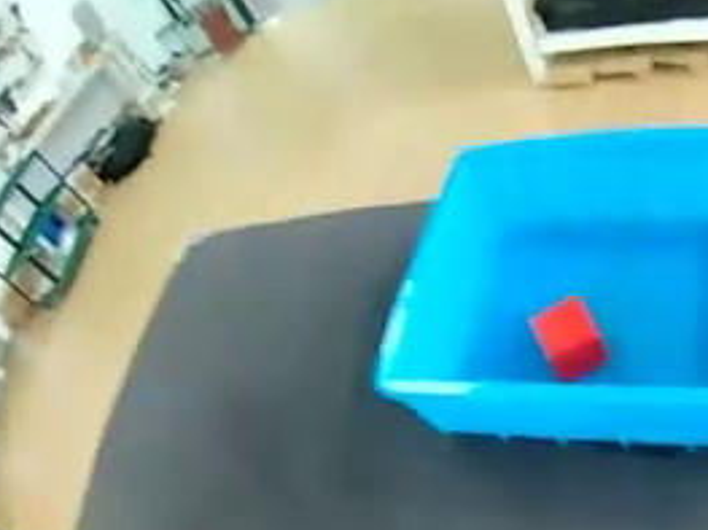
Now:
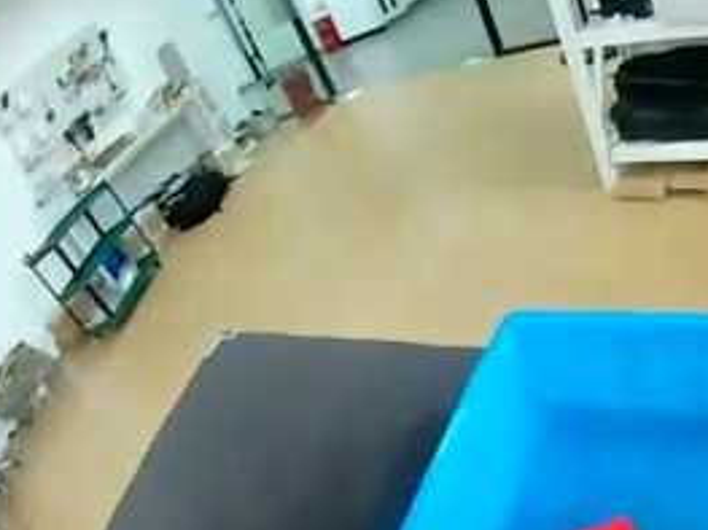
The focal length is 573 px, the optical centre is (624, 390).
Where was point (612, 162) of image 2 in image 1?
[539, 53]
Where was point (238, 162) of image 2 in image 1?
[162, 105]
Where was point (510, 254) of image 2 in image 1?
[444, 149]
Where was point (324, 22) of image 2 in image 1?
out of view
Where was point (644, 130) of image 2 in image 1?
[569, 20]
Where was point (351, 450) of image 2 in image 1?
[329, 303]
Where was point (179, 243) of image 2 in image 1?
[114, 195]
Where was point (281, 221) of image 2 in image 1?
[213, 154]
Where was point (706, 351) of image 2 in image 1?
[635, 161]
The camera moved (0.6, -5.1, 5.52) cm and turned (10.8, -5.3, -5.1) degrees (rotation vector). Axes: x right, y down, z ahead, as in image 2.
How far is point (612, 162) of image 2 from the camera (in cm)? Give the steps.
Match in image 1: (539, 53)
Lens distortion: too large to triangulate
Estimated depth: about 170.7 cm
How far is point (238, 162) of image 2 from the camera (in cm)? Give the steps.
Match in image 1: (162, 105)
Lens distortion: too large to triangulate
Estimated depth: about 288.5 cm
